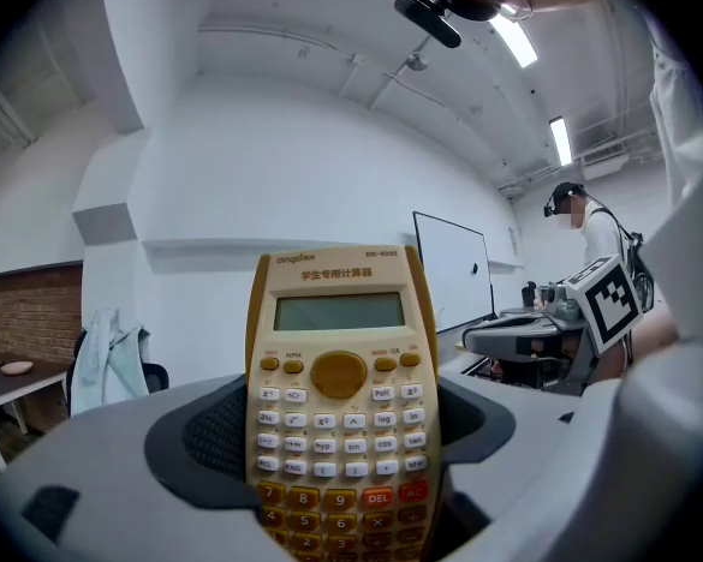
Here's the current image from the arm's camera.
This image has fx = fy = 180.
| calculator (x, y) | x=340, y=406 |
| which nearer the point at x=293, y=330 or the point at x=385, y=214 | point at x=293, y=330 |
